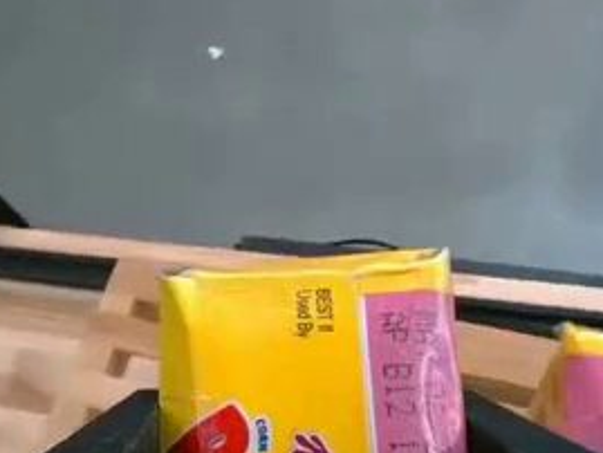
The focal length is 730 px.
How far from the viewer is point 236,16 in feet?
6.23

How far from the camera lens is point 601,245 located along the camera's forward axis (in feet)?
4.56

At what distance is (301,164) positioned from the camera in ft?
5.27

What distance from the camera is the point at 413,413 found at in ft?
0.29

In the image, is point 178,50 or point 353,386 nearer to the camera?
point 353,386

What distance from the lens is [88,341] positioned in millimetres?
307

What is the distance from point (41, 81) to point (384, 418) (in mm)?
1985

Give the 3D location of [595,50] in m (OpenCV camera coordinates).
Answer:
(0.622, -0.371, 1.638)

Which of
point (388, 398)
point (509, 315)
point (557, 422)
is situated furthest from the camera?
point (509, 315)

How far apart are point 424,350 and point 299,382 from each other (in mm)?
16

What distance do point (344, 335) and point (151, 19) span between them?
6.520 feet

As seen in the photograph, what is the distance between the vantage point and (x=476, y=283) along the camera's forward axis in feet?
1.47

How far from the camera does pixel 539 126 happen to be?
1.56m

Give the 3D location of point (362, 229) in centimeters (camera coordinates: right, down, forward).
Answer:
(12.0, 0.9, 149.1)

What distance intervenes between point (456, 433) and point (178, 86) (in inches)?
70.10

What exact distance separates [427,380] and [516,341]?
19.7 centimetres

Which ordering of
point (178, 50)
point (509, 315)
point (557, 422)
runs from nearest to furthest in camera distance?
point (557, 422) < point (509, 315) < point (178, 50)

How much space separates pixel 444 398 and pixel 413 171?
4.849 ft

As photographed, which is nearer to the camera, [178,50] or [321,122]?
[321,122]

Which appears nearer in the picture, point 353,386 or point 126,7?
point 353,386

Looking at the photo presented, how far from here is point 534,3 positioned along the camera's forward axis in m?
1.75

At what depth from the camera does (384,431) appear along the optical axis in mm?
89

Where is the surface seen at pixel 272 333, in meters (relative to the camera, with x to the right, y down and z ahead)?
(-0.004, 0.014, 0.093)
